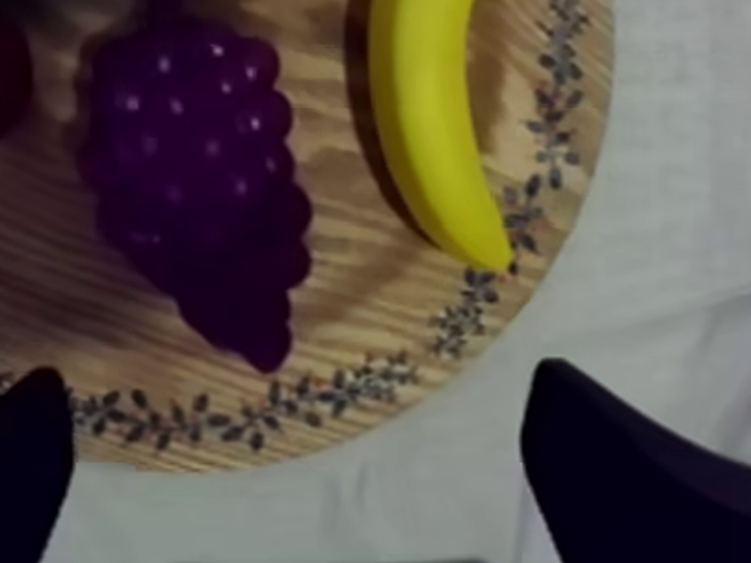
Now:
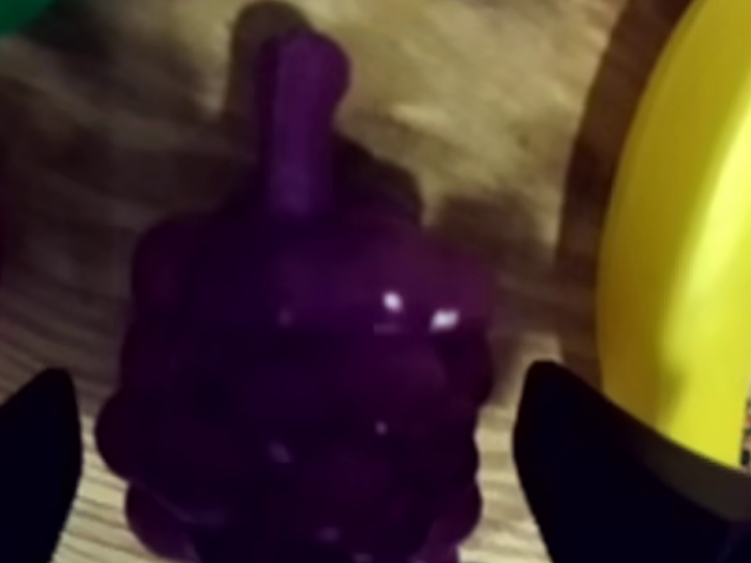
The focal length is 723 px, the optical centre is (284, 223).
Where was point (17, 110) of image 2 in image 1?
[37, 15]
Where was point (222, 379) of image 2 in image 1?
[154, 98]
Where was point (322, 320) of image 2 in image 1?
[202, 66]
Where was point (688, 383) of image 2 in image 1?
[424, 122]
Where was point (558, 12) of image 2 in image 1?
out of view
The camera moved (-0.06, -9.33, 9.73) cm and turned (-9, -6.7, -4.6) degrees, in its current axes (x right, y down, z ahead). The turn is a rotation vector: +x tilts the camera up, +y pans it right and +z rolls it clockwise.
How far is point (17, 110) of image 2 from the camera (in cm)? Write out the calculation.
In image 1: (37, 15)
Lens distortion: too large to triangulate
Depth by eye ≈ 13.0 cm
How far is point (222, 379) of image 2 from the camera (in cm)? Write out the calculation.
In image 1: (154, 98)
Lens distortion: small
Corrected for the turn = (154, 98) rotated by (9, 6.7, 4.6) degrees = (252, -28)
Shift in y = -28 - 379 = -407 px
Pixels from centre = -28 - 223 = -251 px
Depth = (focal length · move down - pixels from centre · move ahead) / shift = (723 · (-9.33) - (-251) · 9.73) / (-407) = (-6745.59 - (-2442.23)) / (-407) = -4303.36 / (-407) = 10.6 cm
